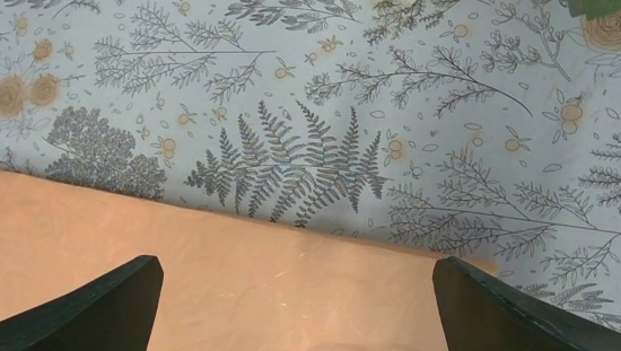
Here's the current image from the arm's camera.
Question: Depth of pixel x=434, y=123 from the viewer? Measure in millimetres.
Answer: Estimated at 349 millimetres.

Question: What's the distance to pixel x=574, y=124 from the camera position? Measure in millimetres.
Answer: 326 millimetres or so.

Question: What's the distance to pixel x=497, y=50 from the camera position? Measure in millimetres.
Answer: Maybe 346 millimetres.

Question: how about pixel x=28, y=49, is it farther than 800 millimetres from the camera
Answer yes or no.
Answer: no

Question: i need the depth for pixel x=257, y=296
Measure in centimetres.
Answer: Roughly 36.0 centimetres.

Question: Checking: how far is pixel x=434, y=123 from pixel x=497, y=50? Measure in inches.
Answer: They're about 2.6 inches apart.

